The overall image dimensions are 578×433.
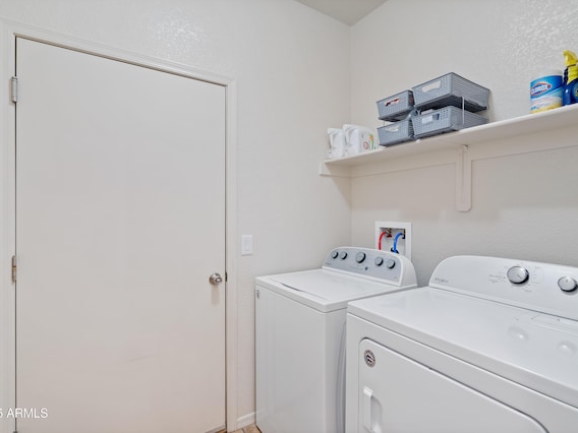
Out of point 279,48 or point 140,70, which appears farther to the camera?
point 279,48

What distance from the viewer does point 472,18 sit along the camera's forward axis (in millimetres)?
1533

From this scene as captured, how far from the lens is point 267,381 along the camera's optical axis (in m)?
1.73

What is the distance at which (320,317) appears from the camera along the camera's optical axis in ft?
4.28

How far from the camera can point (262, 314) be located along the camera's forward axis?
1783mm

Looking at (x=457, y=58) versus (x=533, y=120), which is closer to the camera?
(x=533, y=120)

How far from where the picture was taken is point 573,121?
1139 millimetres

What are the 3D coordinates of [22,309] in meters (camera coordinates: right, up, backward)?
(-1.12, -0.39, -1.35)

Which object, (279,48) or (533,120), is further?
(279,48)

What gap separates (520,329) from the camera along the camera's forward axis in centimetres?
93

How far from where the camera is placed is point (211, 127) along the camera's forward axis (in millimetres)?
1740

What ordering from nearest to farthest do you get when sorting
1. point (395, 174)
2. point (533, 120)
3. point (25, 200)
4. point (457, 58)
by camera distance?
point (533, 120) → point (25, 200) → point (457, 58) → point (395, 174)

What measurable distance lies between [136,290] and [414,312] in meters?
1.29

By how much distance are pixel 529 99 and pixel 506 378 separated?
1200mm

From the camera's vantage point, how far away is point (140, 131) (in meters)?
1.56

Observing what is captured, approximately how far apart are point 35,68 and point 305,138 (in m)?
1.40

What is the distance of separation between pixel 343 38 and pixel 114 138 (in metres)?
1.73

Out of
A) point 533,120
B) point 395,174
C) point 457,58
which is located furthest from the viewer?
point 395,174

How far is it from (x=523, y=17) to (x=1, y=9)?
222 cm

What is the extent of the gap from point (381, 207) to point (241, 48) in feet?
4.31

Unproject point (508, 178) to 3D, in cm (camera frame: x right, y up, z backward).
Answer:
(101, 18, -139)

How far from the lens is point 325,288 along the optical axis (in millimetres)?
1548

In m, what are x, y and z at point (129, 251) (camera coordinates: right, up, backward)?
(-0.78, -0.17, -1.55)
